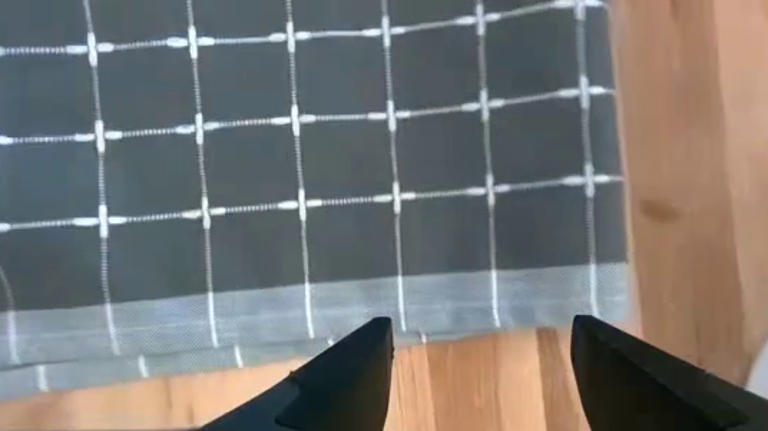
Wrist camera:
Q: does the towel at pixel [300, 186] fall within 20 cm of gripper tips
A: yes
